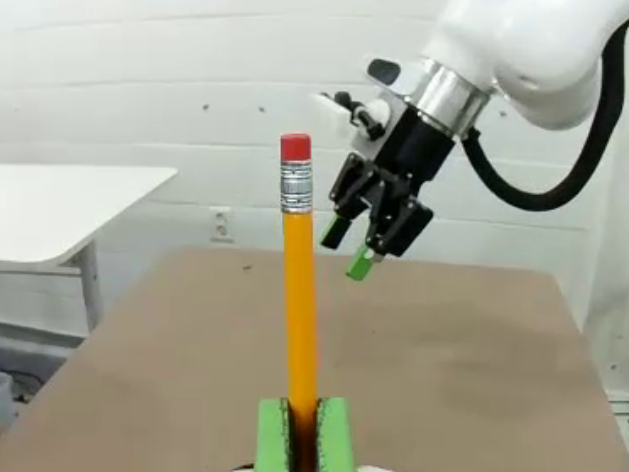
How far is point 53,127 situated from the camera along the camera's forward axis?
1.932m

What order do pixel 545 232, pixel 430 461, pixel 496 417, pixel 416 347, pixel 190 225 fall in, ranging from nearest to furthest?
pixel 430 461, pixel 496 417, pixel 416 347, pixel 545 232, pixel 190 225

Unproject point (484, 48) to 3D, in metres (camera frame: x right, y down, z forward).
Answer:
(0.160, -0.177, 0.543)

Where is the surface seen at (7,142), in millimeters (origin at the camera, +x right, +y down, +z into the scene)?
(-1090, -345, 1983)

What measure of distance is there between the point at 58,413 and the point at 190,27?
1.449 metres

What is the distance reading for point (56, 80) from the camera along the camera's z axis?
186.9cm

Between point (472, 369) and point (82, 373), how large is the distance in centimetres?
42.2

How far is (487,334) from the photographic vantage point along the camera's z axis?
2.339 ft

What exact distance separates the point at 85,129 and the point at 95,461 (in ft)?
5.368

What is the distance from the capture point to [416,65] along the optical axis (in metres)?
0.578

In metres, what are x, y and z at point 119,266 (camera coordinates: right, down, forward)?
(-0.691, 0.104, 2.092)

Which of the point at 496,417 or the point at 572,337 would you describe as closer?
the point at 496,417

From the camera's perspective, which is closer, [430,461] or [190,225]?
[430,461]

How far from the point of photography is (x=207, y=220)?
6.466 feet

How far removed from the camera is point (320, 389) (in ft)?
1.983

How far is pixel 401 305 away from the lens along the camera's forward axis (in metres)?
0.780

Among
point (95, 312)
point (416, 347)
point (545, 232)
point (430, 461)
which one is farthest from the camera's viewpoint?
point (545, 232)

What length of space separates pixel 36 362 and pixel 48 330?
20.9 cm

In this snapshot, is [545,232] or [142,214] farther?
[142,214]

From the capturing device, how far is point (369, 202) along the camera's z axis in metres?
0.625

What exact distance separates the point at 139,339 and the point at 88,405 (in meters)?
0.130

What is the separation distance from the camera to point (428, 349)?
678mm

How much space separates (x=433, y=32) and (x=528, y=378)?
1.223ft
